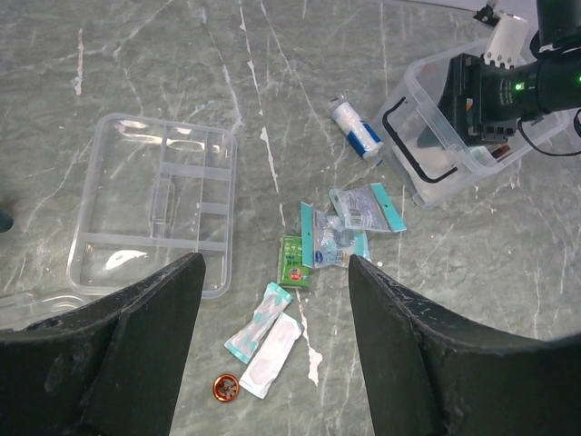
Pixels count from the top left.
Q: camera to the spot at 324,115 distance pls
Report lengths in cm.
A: 52.1 centimetres
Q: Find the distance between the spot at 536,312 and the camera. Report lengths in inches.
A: 19.7 inches
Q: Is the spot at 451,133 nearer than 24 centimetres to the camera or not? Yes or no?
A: no
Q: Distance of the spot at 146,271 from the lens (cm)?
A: 37.7 centimetres
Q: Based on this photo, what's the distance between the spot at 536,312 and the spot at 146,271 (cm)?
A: 52.5 centimetres
